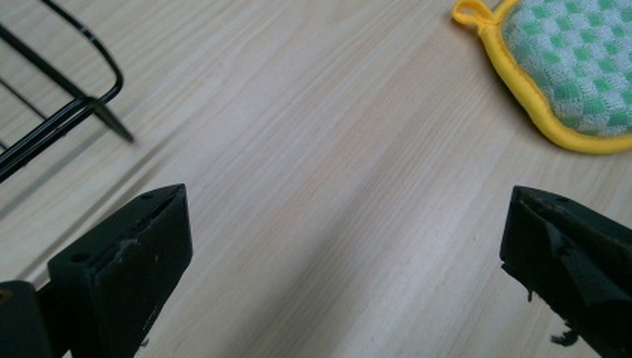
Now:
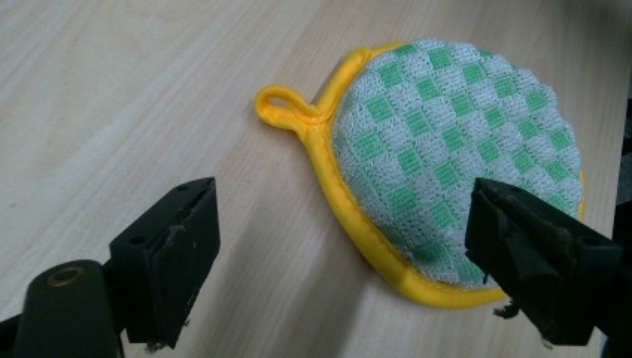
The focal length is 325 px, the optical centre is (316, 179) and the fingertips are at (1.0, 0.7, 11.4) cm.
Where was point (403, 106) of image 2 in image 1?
[555, 13]
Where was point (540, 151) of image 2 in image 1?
out of view
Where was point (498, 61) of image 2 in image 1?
out of view
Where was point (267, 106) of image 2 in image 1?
[459, 12]
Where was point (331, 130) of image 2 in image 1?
[502, 26]
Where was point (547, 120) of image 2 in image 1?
out of view
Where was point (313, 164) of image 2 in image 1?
[485, 46]
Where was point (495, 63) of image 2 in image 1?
out of view
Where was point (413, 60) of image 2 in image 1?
out of view
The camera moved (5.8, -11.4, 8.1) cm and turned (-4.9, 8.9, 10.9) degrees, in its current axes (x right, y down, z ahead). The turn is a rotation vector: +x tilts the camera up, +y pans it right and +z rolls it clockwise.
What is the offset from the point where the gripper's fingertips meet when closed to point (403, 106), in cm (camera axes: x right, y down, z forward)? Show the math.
In image 1: (555, 13)
Lens distortion: small
With the camera's turn undone = (555, 13) rotated by (4.9, -8.9, -10.9) degrees = (459, -44)
Disparity in y = -44 - 106 = -150 px
Pixels from centre = -44 - 179 = -223 px
Depth = (focal length · move down - pixels from centre · move ahead) / disparity = (325 · (-11.4) - (-223) · 8.1) / (-150) = (-3705 - (-1806.3)) / (-150) = -1898.7 / (-150) = 12.7 cm
Right of the camera = (x - centre x) · depth / focal length = (403 - 316) · 12.7 / 325 = 3.4 cm
Down from the camera = (y - centre y) · depth / focal length = (106 - 179) · 12.7 / 325 = -2.9 cm
From the fingertips = (right, down, depth) - fingertips = (3.4, -2.9, 12.7) - (1.0, 0.7, 11.4) = (2.4, -3.6, 1.3) cm
Between the fingers? no
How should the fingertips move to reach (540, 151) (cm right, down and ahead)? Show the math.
In image 1: out of view, so can't triangulate
Depth ≈ 13.3 cm
Right of the camera = (x - centre x) · depth / focal length = (540 - 316) · 13.3 / 325 = 9.2 cm
Down from the camera = (y - centre y) · depth / focal length = (151 - 179) · 13.3 / 325 = -1.1 cm
From the fingertips = (right, down, depth) - fingertips = (9.2, -1.1, 13.3) - (1.0, 0.7, 11.4) = (8.2, -1.8, 1.9) cm
Between the fingers? no
